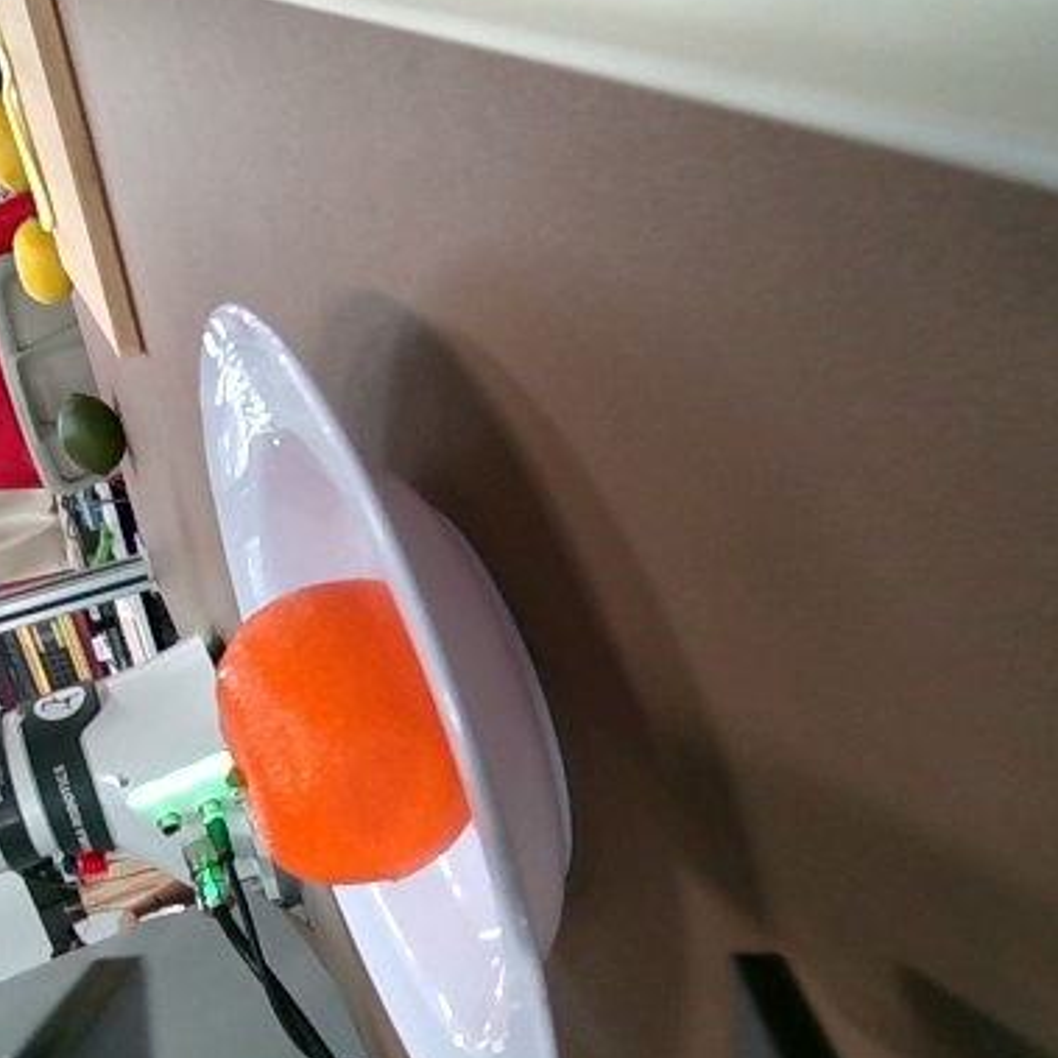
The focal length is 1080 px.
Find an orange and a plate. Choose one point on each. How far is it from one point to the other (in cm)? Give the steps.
Orange: at (328, 713), depth ≈ 22.7 cm
Plate: at (453, 942), depth ≈ 29.4 cm
Offset across the image ≈ 7.4 cm
Depth offset = 29.4 - 22.7 = 6.7 cm
Distance = sqrt(offset across the image^2 + depth offset^2) = sqrt(7.4^2 + 6.7^2) = 10.0 cm
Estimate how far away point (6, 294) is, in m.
1.751
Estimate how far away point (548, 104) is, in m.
0.160
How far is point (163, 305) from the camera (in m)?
0.576
